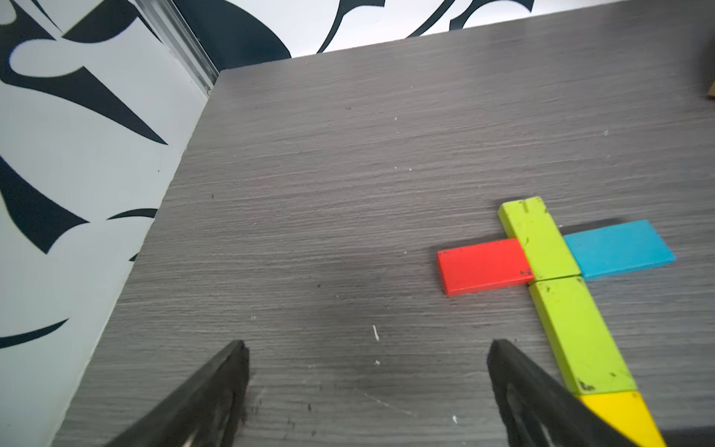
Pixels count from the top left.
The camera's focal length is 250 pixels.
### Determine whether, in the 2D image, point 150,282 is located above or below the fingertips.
above

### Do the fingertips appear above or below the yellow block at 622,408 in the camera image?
above

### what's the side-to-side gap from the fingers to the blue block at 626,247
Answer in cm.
18.5 cm right

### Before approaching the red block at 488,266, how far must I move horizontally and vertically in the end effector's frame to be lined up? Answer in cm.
9.1 cm right; 2.6 cm down

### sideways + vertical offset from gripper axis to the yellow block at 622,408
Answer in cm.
14.3 cm right; 6.4 cm down

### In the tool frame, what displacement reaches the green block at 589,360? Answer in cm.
13.5 cm right; 5.2 cm down; 3.4 cm forward

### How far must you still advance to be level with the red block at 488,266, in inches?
3.4 in

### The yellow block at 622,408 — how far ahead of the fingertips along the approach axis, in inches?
0.6 in

